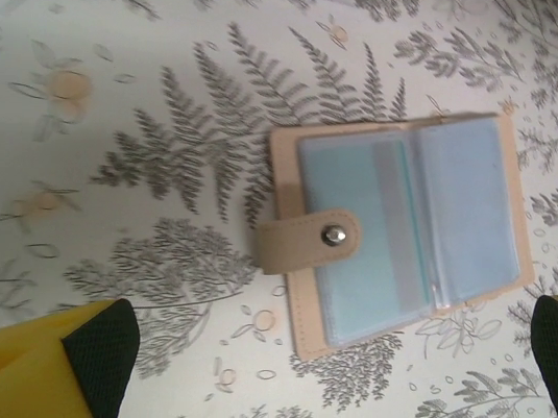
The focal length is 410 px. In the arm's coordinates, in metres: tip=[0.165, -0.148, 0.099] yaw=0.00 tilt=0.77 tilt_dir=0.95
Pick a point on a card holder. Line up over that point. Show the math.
Card holder: pixel (425, 191)
Going straight down, the gripper lands at: (230, 279)
Offset right in the image ≈ 0.100 m
Offset up in the image ≈ 0.040 m
Image right, in the arm's axes = (cos(yaw), sin(yaw)) = (cos(0.00), sin(0.00)) = (1.000, 0.000)
Image up, in the arm's axes = (-sin(yaw), cos(yaw)) = (0.000, 1.000)
Move = offset right * image right + offset up * image up = 0.100 * (1.000, 0.000) + 0.040 * (0.000, 1.000) = (0.100, 0.040) m
Goal = tip + move = (0.165, -0.148) + (0.100, 0.040) = (0.265, -0.108) m
Length of the move = sqrt(0.100^2 + 0.040^2) = 0.108 m
Already lined up (within 0.02 m)? 0.108 >= 0.02, so no
